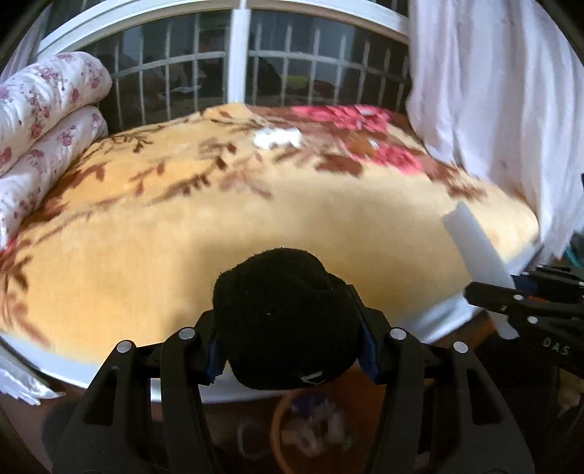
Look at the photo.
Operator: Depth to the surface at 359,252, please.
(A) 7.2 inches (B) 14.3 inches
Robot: A
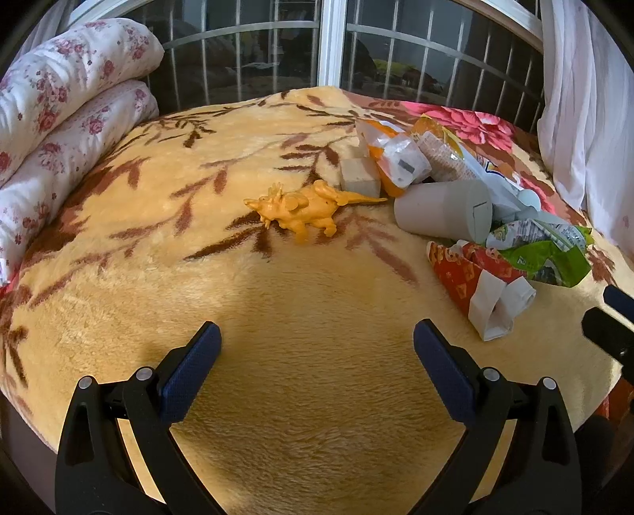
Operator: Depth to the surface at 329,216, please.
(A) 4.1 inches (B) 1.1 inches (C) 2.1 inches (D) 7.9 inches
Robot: D
